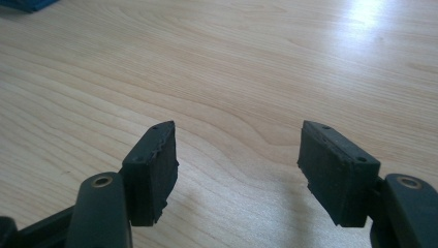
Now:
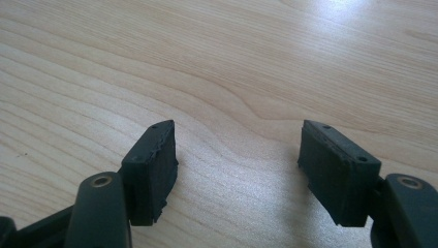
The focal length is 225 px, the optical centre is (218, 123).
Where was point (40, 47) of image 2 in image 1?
[85, 83]
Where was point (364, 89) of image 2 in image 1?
[368, 117]
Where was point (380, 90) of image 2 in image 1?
[384, 118]
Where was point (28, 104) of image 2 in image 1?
[72, 131]
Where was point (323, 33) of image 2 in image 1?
[329, 67]
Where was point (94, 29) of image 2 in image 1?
[128, 68]
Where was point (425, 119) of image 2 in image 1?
[430, 146]
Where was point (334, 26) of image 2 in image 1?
[338, 61]
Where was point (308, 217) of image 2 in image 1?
[314, 236]
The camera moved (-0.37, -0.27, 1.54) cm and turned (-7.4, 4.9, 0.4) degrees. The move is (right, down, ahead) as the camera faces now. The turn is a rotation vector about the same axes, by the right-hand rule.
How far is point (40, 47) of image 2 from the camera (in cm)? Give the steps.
Same point in image 1: (85, 83)
Lens distortion: small
With the camera's turn undone = (85, 83) rotated by (7.4, -4.9, -0.4) degrees = (52, 50)
Shift in x = 52 − 40 = 12 px
Pixels from centre = 52 − 218 = -166 px
Depth = (focal length × move right − pixels from centre × move ahead) / shift = (225 × (-0.37) − (-166) × 1.54) / 12 = (-83.25 − (-255.64)) / 12 = 172.39 / 12 = 14.4 cm
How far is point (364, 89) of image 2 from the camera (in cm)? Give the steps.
Same point in image 1: (368, 117)
Lens distortion: small
With the camera's turn undone = (368, 117) rotated by (7.4, -4.9, -0.4) degrees = (343, 88)
Shift in x = 343 − 364 = -21 px
Pixels from centre = 343 − 218 = 125 px
Depth = (focal length × move right − pixels from centre × move ahead) / shift = (225 × (-0.37) − 125 × 1.54) / (-21) = (-83.25 − 192.5) / (-21) = -275.75 / (-21) = 13.1 cm
